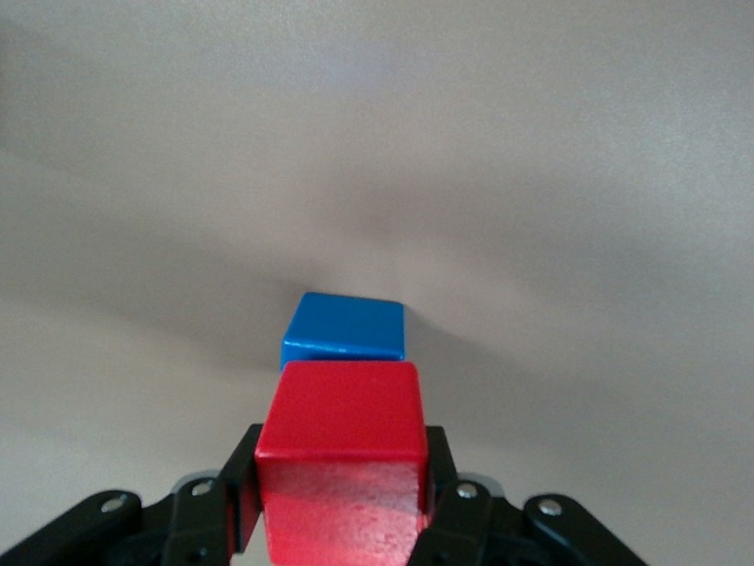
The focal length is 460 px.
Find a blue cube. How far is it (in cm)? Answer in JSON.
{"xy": [343, 328], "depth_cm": 19.7}
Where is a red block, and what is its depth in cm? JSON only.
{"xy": [341, 455], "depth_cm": 13.6}
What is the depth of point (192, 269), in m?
0.222
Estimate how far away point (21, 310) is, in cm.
23.5
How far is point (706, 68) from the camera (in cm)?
18.1
